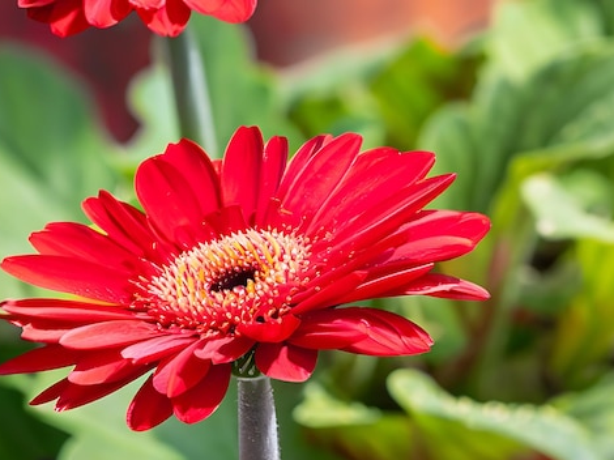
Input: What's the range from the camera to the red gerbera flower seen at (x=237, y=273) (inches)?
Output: 13.5 in.
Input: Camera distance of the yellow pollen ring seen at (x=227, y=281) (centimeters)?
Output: Roughly 34.0 cm.
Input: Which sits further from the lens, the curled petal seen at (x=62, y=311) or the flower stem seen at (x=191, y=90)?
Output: The flower stem is the more distant one.
